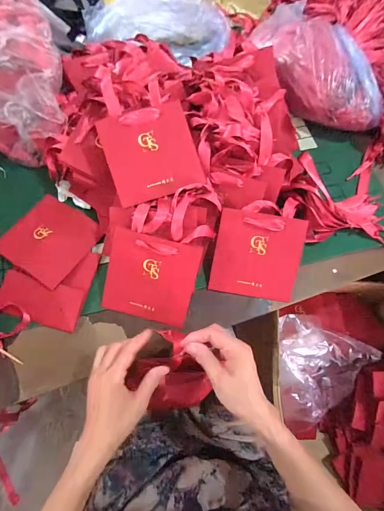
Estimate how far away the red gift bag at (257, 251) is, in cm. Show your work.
Edge pixels: (263, 201), (245, 296)
True span ≈ 16.3 cm
Apparent span = √((263 − 245)² + (296 − 201)²) = 97 px
Focal length ≈ 280 px
Distance = focal length × true span / apparent span = 280 × 16.3 / 97 = 47.1 cm
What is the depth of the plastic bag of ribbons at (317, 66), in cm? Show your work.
Edge pixels: (285, 4), (356, 131)
True span ≈ 29.8 cm
Apparent span = √((356 − 285)² + (131 − 4)²) = 145 px
Distance = focal length × true span / apparent span = 280 × 29.8 / 145 = 57.5 cm
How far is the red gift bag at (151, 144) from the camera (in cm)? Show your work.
Edge pixels: (105, 74), (148, 201)
True span ≈ 21.4 cm
Apparent span = √((148 − 105)² + (201 − 74)²) = 134 px
Distance = focal length × true span / apparent span = 280 × 21.4 / 134 = 44.7 cm
